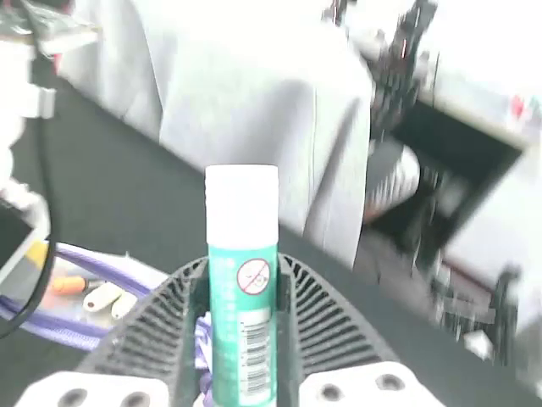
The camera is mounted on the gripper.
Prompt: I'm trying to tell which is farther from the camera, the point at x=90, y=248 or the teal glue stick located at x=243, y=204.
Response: The point at x=90, y=248, I'd say.

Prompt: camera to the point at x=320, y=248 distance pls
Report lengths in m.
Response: Somewhere near 0.478 metres.

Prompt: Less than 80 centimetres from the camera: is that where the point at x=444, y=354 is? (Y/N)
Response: Y

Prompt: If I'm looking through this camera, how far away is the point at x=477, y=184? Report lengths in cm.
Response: It's 123.6 centimetres away.

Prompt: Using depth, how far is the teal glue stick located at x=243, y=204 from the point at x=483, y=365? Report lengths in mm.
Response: ~412 millimetres

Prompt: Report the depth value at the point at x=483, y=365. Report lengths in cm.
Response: Roughly 40.5 centimetres.

